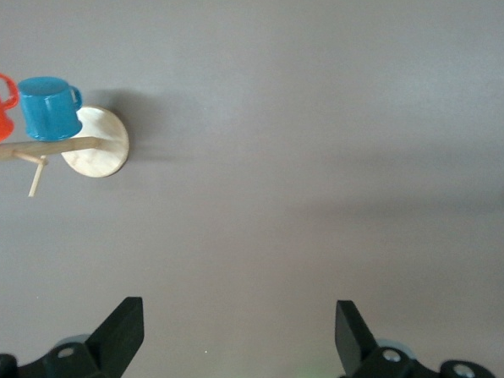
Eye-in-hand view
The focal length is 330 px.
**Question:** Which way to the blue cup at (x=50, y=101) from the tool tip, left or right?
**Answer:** left

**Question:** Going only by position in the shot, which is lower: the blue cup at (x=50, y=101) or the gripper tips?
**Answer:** the gripper tips

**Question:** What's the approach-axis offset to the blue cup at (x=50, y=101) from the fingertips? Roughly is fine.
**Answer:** 29 centimeters

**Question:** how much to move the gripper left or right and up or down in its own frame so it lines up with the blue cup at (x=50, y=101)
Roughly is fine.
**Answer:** left by 28 centimeters, up by 16 centimeters

